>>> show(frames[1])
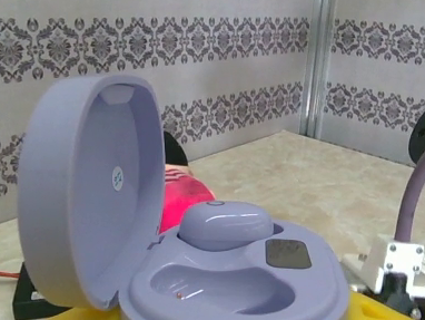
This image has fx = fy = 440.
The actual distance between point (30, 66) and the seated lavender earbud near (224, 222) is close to 496 millimeters.
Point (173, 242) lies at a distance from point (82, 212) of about 22 millimeters.
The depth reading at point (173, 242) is 93 millimeters.
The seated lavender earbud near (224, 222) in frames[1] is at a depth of 92 millimeters.
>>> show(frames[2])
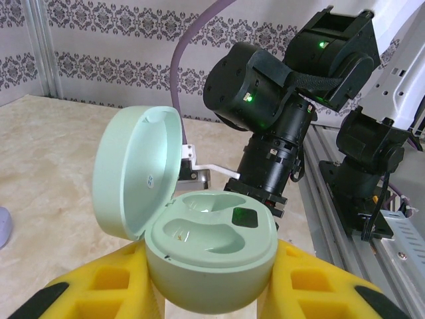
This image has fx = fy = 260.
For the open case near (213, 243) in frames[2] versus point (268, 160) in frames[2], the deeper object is point (268, 160) in frames[2].
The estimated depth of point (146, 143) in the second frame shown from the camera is 98 millimeters.
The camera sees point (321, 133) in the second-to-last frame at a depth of 995 millimeters.
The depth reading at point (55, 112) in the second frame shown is 636 millimeters.
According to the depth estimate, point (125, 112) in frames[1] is 98 millimeters from the camera.
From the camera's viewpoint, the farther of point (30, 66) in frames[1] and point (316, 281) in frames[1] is point (30, 66) in frames[1].
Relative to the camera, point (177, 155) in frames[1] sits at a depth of 592 millimeters.
